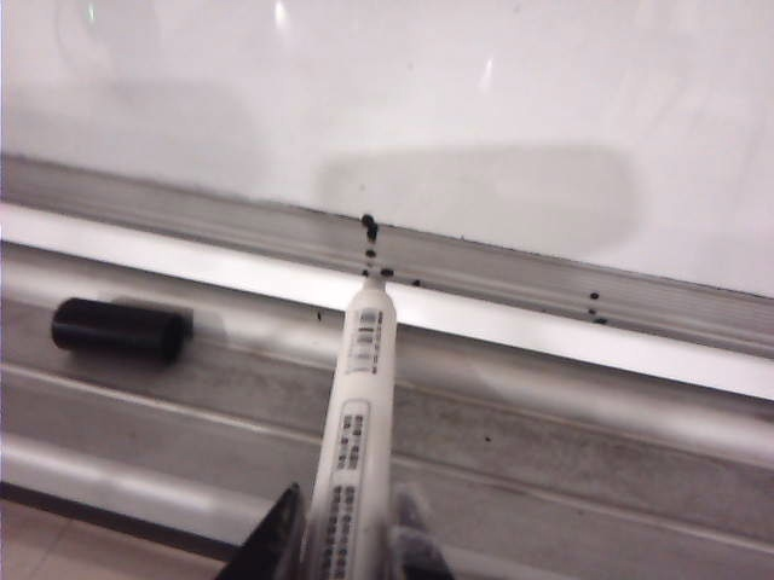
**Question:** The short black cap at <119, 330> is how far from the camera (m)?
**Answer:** 0.156 m

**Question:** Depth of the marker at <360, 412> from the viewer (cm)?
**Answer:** 12.1 cm

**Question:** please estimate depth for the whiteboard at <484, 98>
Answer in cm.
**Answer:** 12.4 cm

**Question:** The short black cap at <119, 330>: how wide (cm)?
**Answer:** 1.6 cm

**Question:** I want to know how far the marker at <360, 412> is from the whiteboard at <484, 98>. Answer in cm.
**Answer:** 7.6 cm

